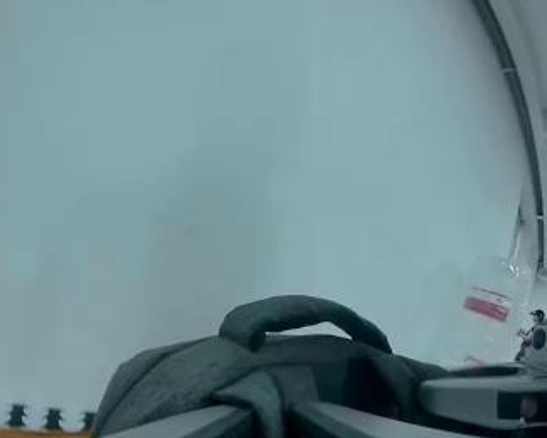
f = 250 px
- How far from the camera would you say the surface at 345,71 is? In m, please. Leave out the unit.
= 0.570
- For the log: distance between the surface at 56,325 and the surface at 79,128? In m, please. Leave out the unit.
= 0.297
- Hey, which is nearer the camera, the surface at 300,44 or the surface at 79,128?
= surface at 79,128
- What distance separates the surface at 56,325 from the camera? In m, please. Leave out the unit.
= 0.300
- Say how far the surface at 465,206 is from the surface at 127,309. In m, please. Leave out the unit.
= 1.298
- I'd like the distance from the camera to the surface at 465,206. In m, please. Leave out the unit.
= 1.008
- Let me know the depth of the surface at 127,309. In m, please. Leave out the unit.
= 0.360
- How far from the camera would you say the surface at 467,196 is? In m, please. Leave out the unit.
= 1.012
